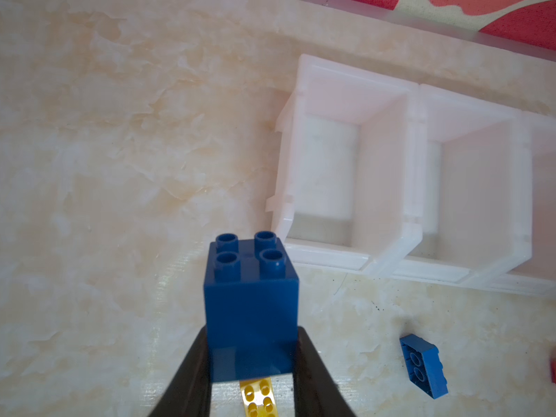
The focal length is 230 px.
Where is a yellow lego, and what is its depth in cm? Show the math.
Pixel: (255, 388)
Edges: (243, 402), (273, 396)
Size in the image = sqrt((273 - 243)**2 + (402 - 396)**2) = 31 px
Physical size ~ 3.1 cm
Distance = focal length * physical size / size in the image = 230 * 3.1 / 31 = 23.0 cm
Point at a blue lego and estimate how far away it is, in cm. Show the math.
Pixel: (250, 284)
Edges: (205, 309), (297, 302)
Size in the image = sqrt((297 - 205)**2 + (309 - 302)**2) = 92 px
Physical size ~ 3.1 cm
Distance = focal length * physical size / size in the image = 230 * 3.1 / 92 = 7.8 cm
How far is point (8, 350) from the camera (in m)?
0.22
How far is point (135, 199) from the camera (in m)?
0.25
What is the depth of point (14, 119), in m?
0.24
